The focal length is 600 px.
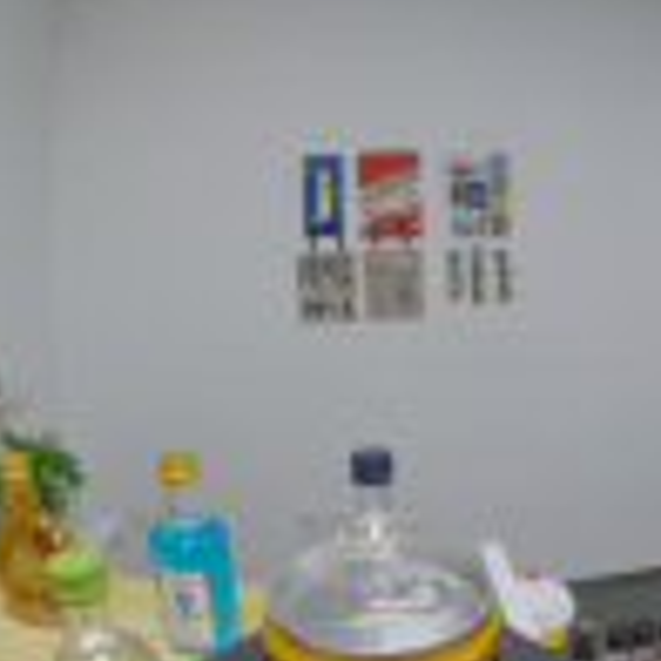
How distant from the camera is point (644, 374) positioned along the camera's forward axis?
1879mm

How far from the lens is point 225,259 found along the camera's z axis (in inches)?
76.91

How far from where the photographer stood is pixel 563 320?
1886mm

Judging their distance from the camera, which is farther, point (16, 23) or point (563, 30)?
point (563, 30)

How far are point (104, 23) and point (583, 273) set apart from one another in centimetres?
198.5

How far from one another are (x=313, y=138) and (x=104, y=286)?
2.927 ft

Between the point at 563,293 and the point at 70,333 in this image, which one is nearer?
the point at 563,293

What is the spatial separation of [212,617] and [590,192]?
1947mm

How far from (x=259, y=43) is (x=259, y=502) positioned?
1616 millimetres

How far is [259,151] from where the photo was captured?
1.915m

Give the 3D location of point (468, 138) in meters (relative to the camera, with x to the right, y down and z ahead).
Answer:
(0.454, -0.646, 1.859)

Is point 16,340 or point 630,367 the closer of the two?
point 16,340

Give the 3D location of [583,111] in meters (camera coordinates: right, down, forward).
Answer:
(0.866, -0.771, 1.816)

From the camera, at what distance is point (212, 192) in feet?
6.357

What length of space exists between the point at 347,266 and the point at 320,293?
12.6cm

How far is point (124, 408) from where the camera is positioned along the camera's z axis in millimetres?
2024

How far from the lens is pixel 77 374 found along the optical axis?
2026mm

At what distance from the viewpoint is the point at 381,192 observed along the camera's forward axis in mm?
1899

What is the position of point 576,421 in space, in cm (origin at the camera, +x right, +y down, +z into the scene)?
(85.4, 31.6, 191.2)

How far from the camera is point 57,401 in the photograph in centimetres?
199.0

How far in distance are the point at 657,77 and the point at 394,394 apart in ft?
4.990
